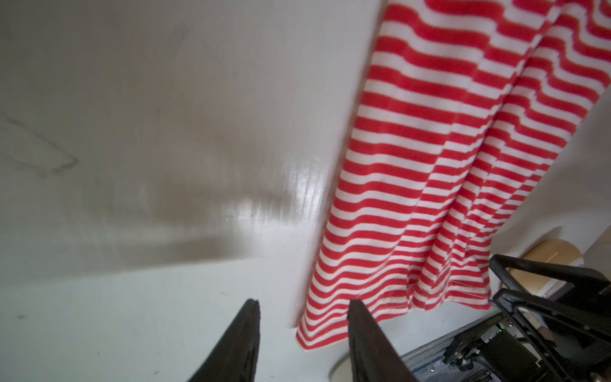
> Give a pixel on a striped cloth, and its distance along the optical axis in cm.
(430,149), 11 centimeters
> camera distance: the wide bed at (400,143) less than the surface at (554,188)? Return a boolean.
Wide bed not found.
